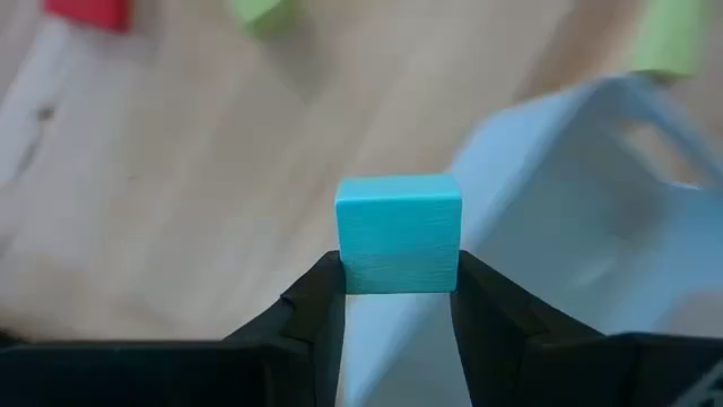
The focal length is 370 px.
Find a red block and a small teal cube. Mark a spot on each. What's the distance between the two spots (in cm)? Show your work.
Red block: pixel (96, 17), depth ≈ 16.0 cm
Small teal cube: pixel (398, 210), depth ≈ 8.7 cm
Offset in the image plane ≈ 15.2 cm
Depth offset = 16.0 - 8.7 = 7.3 cm
Total distance = √(offset in the image plane² + depth offset²) = √(15.2² + 7.3²) = 16.9 cm
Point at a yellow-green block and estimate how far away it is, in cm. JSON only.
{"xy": [275, 18], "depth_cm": 18.3}
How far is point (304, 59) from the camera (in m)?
0.190
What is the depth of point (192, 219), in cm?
19.6
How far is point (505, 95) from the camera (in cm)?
21.3
